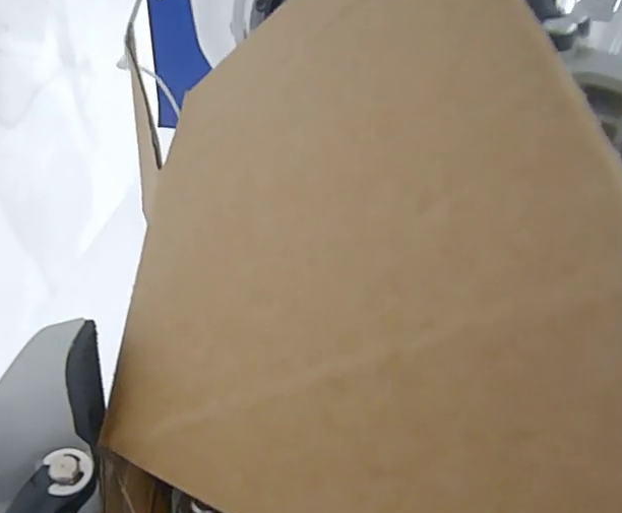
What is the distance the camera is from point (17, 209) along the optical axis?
1.007ft

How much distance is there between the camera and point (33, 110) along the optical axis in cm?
31.5

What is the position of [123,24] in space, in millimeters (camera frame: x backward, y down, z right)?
(-424, -194, -153)

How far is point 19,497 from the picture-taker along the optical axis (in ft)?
0.214

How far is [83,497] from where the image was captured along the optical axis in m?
0.070

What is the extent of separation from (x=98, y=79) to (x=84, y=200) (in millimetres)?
94

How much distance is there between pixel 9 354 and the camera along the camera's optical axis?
30.7 cm

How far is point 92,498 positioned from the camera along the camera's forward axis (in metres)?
0.072

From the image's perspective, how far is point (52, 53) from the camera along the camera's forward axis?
0.331 m

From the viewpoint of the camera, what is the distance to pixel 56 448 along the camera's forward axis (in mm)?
78

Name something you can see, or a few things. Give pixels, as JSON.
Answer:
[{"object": "carton", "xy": [421, 336]}]

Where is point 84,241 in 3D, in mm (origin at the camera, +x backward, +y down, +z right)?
(-404, -20, -190)
